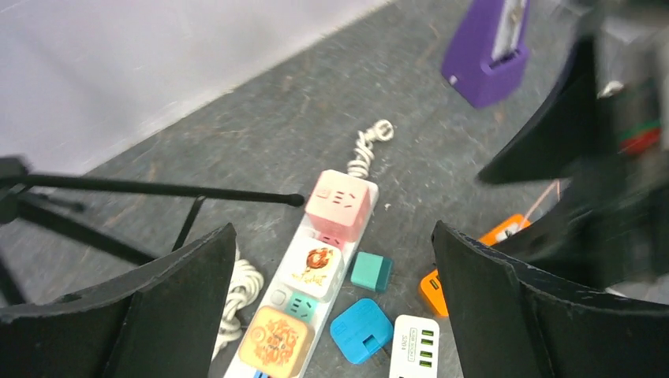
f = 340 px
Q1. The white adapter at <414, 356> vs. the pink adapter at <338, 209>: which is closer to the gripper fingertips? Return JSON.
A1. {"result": "pink adapter"}

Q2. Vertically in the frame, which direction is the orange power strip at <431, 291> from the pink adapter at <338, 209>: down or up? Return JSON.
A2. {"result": "down"}

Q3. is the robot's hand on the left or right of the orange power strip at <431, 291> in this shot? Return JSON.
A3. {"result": "left"}

